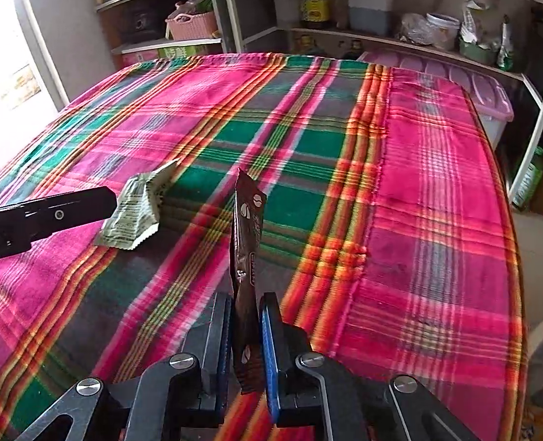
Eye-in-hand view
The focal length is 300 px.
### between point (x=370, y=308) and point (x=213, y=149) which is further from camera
point (x=213, y=149)

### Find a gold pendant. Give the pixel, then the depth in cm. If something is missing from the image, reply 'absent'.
absent

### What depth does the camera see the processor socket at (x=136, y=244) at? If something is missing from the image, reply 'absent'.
absent

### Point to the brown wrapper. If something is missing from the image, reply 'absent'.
(x=245, y=251)

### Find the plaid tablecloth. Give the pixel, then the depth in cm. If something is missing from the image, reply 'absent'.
(x=431, y=202), 18.5 cm

